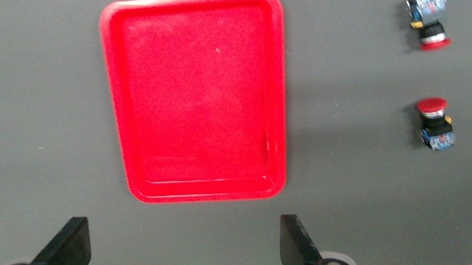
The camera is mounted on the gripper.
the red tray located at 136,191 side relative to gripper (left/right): left
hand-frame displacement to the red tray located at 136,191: 4.4 inches to the left, 4.2 inches down, 15.4 inches forward
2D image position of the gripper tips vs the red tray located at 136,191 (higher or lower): lower
